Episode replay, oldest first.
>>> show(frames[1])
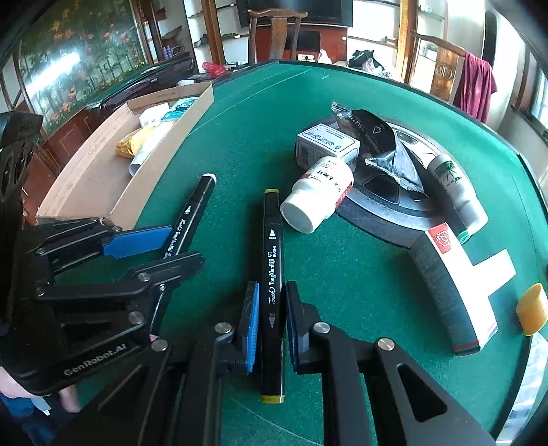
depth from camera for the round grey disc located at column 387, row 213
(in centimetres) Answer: 15.7 cm
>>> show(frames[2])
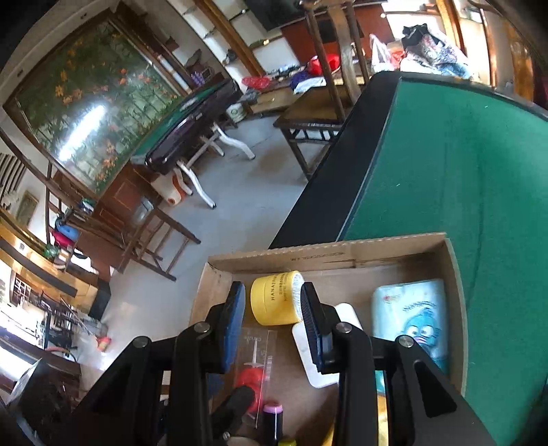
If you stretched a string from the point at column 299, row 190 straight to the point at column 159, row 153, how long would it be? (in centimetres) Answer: 93.0 cm
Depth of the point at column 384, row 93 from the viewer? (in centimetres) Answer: 28.0 cm
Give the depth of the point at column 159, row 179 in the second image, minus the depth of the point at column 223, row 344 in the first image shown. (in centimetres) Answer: 192.3 cm
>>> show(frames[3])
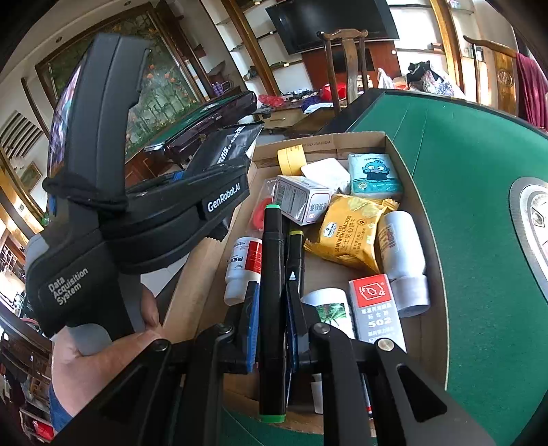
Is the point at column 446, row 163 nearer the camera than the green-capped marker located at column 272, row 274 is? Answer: no
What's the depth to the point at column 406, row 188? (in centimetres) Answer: 17.4 cm
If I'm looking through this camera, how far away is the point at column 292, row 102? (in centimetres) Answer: 213.7 cm
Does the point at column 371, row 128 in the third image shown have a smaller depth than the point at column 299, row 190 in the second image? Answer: yes
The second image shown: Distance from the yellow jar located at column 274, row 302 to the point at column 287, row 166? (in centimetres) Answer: 151.3 cm
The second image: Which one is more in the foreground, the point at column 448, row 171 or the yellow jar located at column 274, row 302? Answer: the yellow jar located at column 274, row 302
